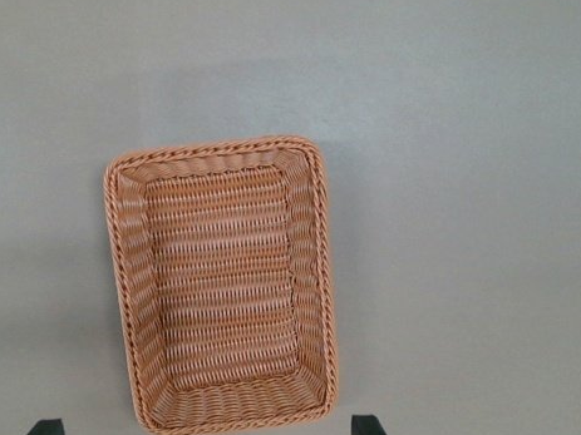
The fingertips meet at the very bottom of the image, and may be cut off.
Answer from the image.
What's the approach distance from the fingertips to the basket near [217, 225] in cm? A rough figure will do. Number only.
44
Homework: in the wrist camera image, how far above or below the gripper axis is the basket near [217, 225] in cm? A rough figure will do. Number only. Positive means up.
+4
